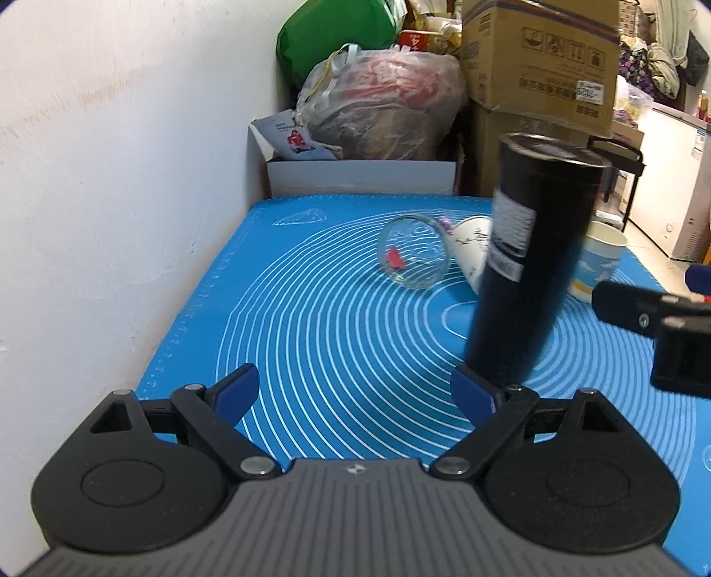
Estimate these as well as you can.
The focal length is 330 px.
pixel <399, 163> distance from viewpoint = 22.0 inches
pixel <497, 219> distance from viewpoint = 7.2 inches
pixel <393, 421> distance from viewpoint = 9.4 inches
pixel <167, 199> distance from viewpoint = 13.0 inches
